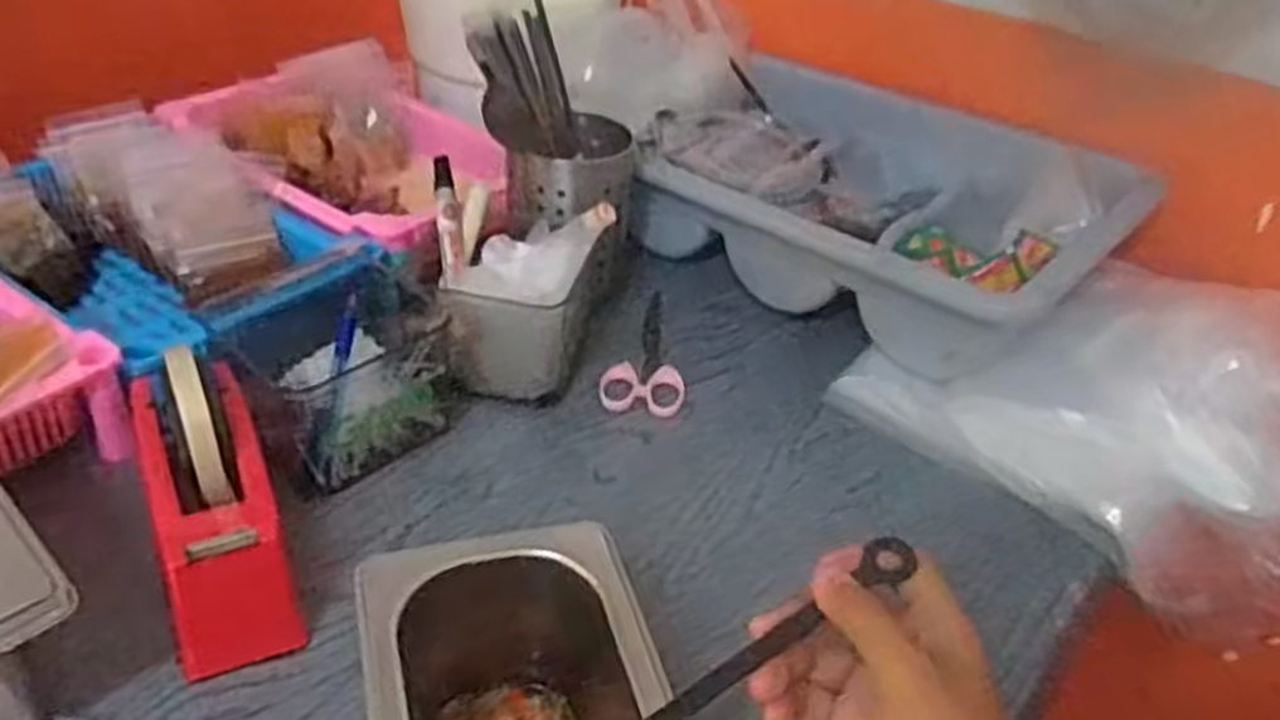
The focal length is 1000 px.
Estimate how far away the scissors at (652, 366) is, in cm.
73.0
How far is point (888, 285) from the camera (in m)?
0.741
